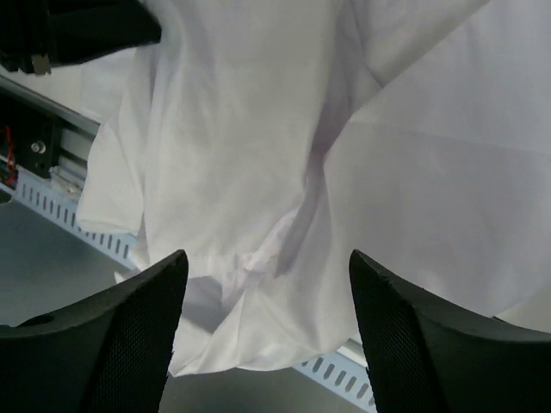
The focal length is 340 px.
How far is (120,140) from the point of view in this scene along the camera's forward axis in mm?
250

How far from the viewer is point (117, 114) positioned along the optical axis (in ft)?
0.82

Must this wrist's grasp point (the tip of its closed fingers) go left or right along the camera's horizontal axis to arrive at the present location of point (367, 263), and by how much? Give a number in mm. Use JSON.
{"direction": "right", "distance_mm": 38}

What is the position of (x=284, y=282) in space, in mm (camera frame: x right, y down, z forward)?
(6, 45, 205)

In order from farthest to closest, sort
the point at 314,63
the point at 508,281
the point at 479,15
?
the point at 508,281 > the point at 479,15 > the point at 314,63

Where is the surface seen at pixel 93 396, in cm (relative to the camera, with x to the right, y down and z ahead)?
(-3.8, 4.0, 7.1)

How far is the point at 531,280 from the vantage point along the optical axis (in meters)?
0.23

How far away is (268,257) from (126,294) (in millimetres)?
143

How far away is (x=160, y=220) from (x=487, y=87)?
0.23 metres

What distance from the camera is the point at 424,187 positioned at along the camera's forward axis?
237 mm

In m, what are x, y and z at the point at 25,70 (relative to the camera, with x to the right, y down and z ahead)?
(-0.110, -0.062, 0.147)

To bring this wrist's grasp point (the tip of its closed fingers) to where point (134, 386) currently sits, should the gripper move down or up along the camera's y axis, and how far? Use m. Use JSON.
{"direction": "down", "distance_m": 0.029}

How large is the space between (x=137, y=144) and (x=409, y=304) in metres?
0.22

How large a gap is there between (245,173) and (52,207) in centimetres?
28.4

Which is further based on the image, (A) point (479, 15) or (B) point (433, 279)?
(B) point (433, 279)

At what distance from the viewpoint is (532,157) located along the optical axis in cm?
21.0

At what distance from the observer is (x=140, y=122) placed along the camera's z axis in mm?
241

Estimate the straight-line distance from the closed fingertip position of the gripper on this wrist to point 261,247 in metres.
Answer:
0.08

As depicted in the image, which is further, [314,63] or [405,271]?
[405,271]

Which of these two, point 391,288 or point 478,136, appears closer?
point 391,288

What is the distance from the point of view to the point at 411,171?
237mm

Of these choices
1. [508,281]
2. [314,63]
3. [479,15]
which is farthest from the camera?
[508,281]

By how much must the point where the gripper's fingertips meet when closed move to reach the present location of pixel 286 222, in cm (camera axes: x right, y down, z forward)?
(1.1, -1.2, 7.5)

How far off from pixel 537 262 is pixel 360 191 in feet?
0.41

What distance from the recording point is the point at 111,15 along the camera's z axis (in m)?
0.18

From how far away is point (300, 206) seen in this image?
0.22 metres

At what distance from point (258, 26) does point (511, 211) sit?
7.82 inches
